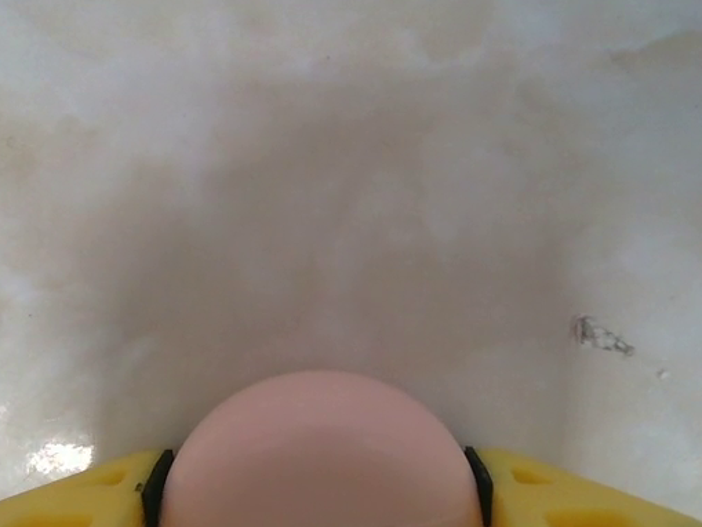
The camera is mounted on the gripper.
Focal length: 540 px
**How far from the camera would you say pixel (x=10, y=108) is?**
8.0 cm.

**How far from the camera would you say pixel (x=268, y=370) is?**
8.9 cm.

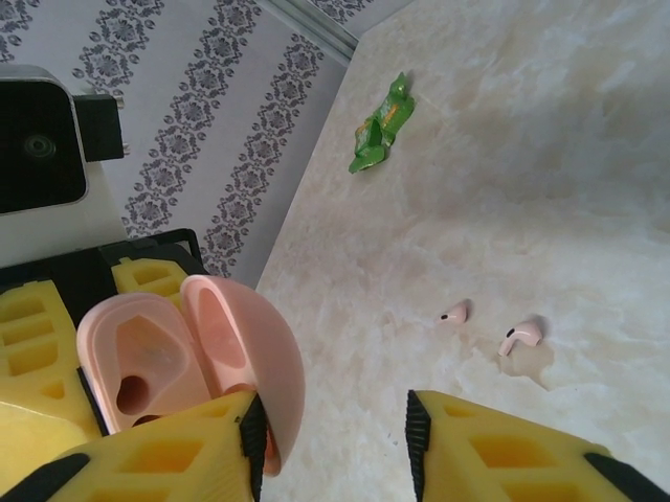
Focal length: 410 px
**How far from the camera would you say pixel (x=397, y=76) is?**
56.0 cm.

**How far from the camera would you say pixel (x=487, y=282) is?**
31.1 cm.

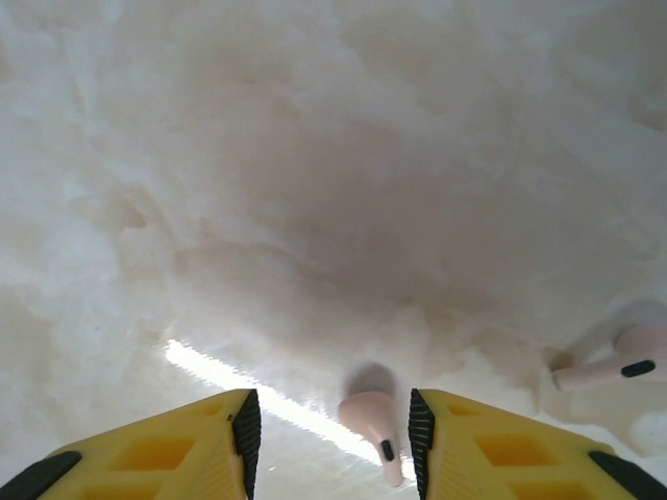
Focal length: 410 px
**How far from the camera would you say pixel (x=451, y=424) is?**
7.1 cm.

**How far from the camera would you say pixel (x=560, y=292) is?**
11.5 cm.

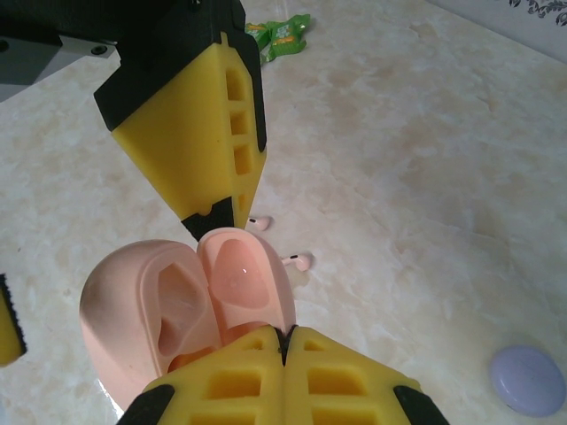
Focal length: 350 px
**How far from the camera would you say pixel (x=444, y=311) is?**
30.5 cm.

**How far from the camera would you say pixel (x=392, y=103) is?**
42.8 cm.

